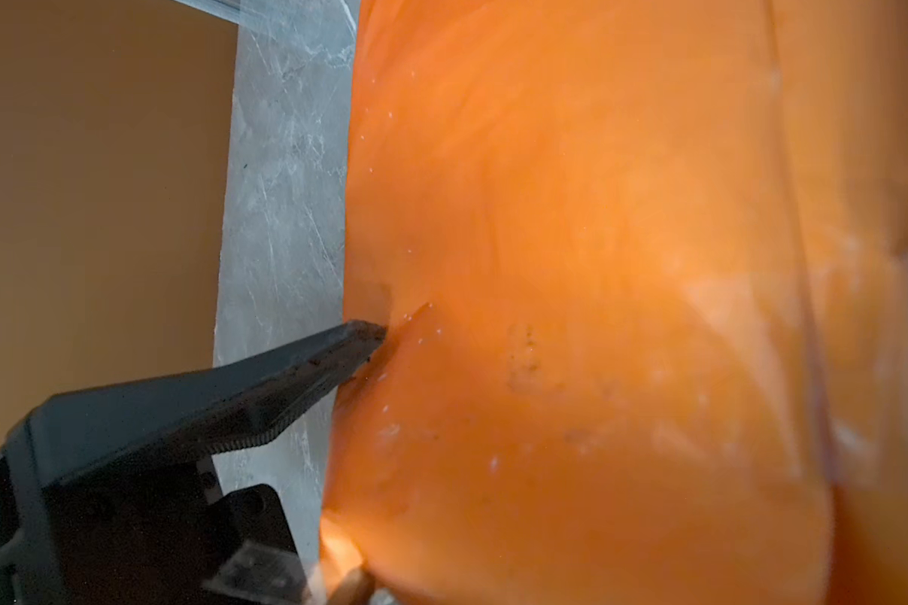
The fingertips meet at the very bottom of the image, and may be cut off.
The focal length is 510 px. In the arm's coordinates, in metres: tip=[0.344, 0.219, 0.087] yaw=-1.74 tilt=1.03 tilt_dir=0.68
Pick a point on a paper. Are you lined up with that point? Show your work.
Paper: at (594, 255)
Spot straight below the gripper: (482, 595)
Error right in the image ≈ 0.036 m
Error up in the image ≈ 0.053 m
Image right, in the arm's axes = (cos(yaw), sin(yaw)) = (cos(-1.74), sin(-1.74)) = (-0.168, -0.986)
Image up, in the arm's axes = (-sin(yaw), cos(yaw)) = (0.986, -0.168)
Move = error right · image right + error up · image up = 0.036 · (-0.168, -0.986) + 0.053 · (0.986, -0.168) = (0.046, -0.044) m
Goal = tip + move = (0.344, 0.219) + (0.046, -0.044) = (0.390, 0.175) m
Distance to move = √(0.046² + (-0.044)²) = 0.064 m
Lined up (within 0.02 m)? 0.064 ≥ 0.02, so no
